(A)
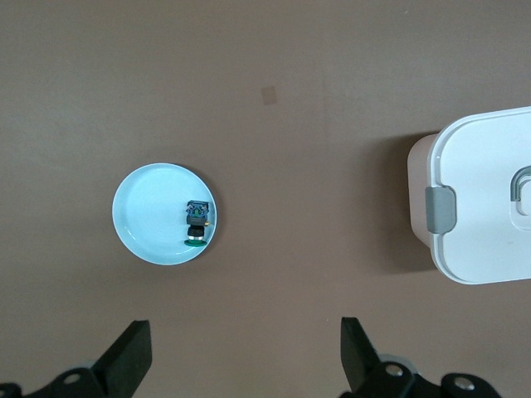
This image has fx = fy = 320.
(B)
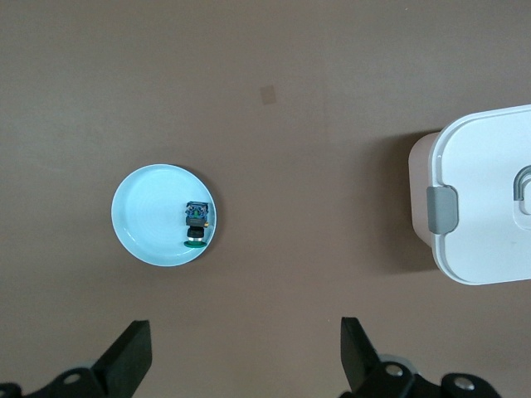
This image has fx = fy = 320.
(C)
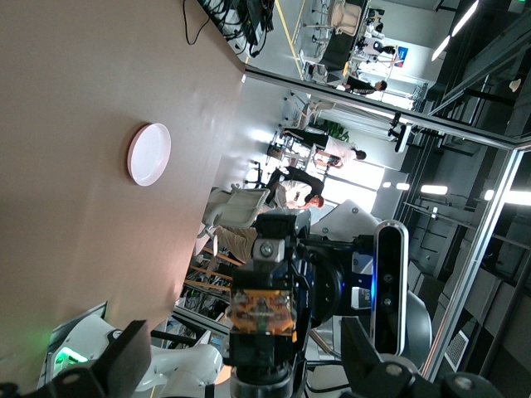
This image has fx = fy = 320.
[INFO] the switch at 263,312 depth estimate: 22.2 centimetres.
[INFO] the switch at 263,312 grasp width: 3.0 centimetres.
